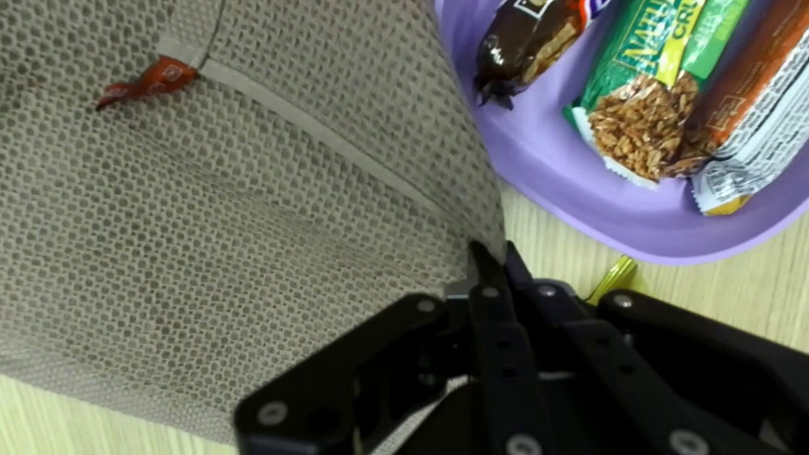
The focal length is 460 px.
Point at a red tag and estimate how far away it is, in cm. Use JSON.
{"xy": [167, 76], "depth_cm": 18.1}
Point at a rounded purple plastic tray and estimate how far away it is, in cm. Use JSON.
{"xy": [647, 222], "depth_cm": 21.5}
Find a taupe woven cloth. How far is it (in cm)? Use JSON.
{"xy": [231, 210], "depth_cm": 19.8}
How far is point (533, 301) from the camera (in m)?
0.121
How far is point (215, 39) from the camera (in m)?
0.178
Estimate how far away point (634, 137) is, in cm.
18.6
